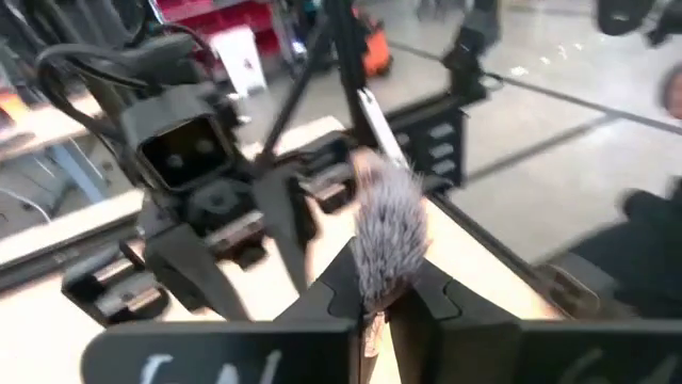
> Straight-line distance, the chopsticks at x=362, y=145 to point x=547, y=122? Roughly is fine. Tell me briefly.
I don't see any chopsticks in this image.
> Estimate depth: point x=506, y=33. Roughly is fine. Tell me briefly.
Looking through the camera, point x=506, y=33 is about 3.7 metres away.
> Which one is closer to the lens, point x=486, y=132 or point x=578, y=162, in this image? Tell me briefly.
Of point x=486, y=132 and point x=578, y=162, the one in front from the camera's view is point x=578, y=162.
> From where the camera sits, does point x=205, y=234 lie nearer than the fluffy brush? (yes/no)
no
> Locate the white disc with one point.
I don't see any white disc in this image.
